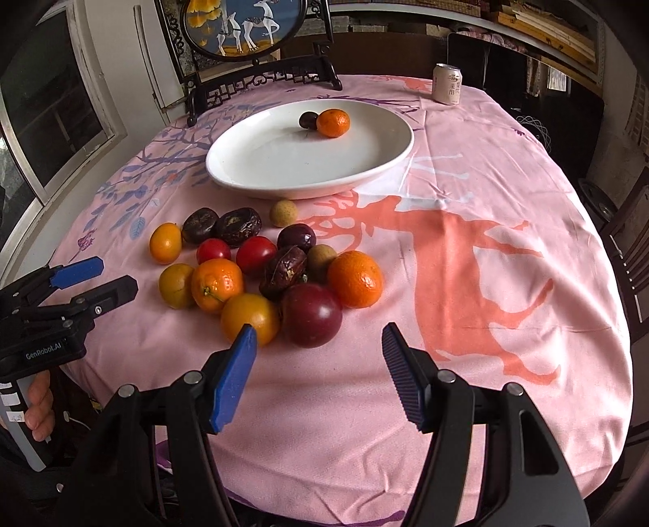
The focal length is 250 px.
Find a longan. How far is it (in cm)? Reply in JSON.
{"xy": [284, 212], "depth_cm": 21.1}
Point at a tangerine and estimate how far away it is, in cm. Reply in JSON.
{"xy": [332, 123], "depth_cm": 28.5}
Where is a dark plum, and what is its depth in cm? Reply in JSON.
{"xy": [308, 120], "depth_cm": 31.2}
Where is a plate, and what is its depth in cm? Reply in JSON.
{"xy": [366, 161], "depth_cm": 26.5}
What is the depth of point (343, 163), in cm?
26.7
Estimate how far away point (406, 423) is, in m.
0.115
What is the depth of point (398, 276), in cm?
17.9
